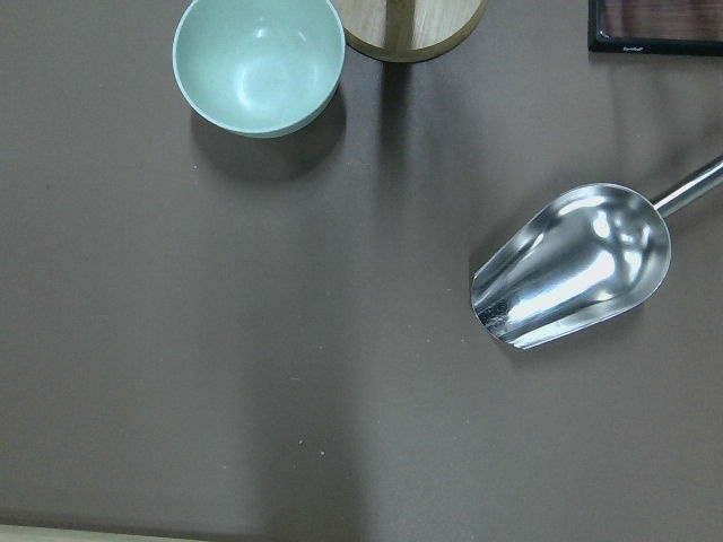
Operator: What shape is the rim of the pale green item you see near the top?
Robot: Round, like a circle.
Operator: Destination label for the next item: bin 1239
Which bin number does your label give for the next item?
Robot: The label gives bin 1239.
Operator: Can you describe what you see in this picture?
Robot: A pale green bowl, a shiny metal scoop, part of a round wooden object and the corner of a black-framed object are on a plain grey-brown surface.
Operator: depth of the surface at (503, 419)
[m] No need to be exact. Answer in a sentence.
Robot: The estimated depth of the surface at (503, 419) from the camera is 0.41 metres.
Operator: How far away from the viewer does the metal scoop @ (571, 265) sit? [m] No need to be exact. Answer in a sentence.
Robot: The depth at the metal scoop @ (571, 265) is 0.40 metres.
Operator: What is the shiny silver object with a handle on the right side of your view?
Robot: It is a metal scoop.
